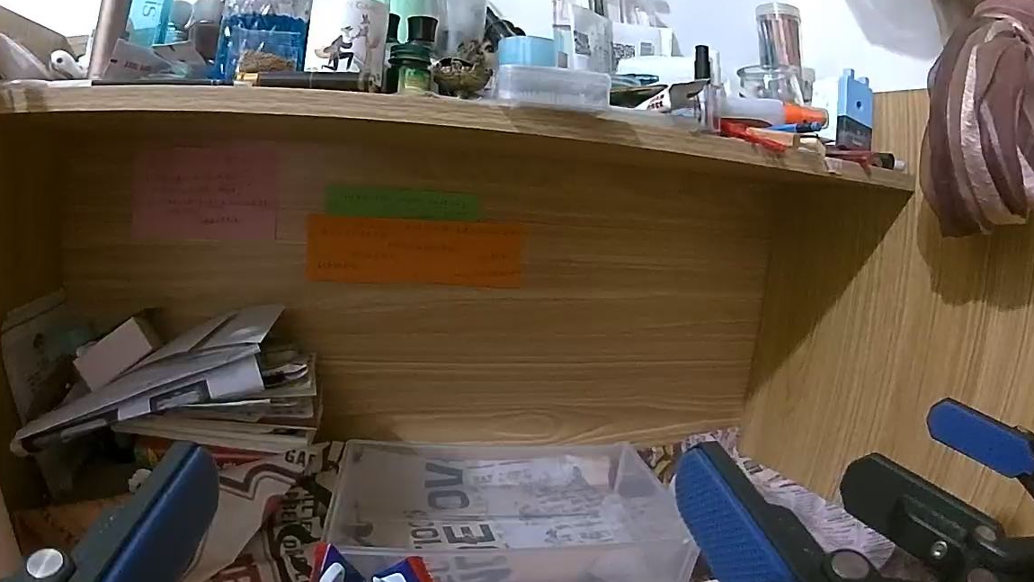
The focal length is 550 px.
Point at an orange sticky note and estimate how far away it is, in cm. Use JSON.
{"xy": [345, 248], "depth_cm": 51.5}
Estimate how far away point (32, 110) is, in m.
0.251
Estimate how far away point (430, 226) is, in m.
0.524
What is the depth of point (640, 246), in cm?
56.5
